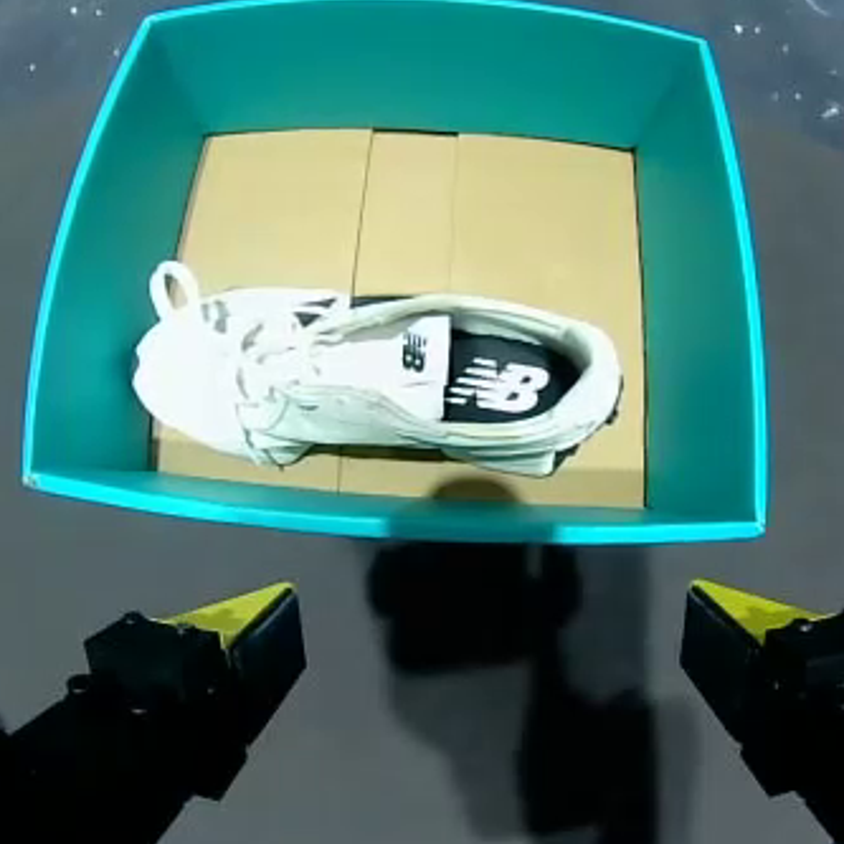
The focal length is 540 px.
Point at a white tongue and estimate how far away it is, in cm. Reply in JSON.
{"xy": [399, 363], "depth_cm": 25.5}
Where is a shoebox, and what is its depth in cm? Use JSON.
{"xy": [366, 145], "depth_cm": 37.3}
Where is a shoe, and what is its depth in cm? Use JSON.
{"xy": [264, 373], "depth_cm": 25.9}
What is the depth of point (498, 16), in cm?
26.6
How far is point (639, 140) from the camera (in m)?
0.382
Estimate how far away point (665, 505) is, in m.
0.331
